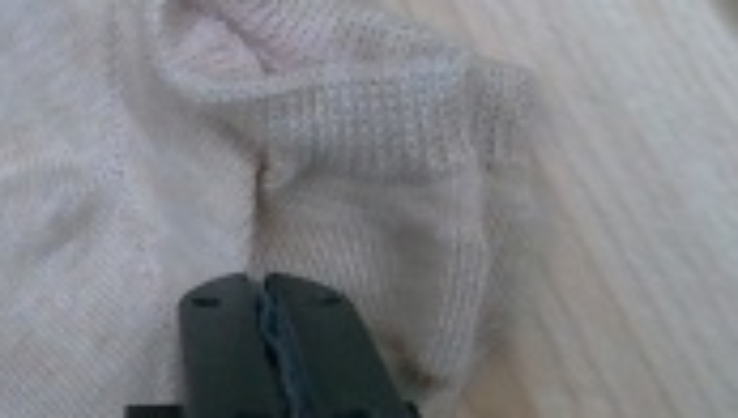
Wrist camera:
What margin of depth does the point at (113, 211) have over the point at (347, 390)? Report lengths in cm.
4.8 centimeters
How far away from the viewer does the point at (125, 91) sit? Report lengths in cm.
12.0 centimeters
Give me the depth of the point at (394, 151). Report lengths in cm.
10.5 centimeters
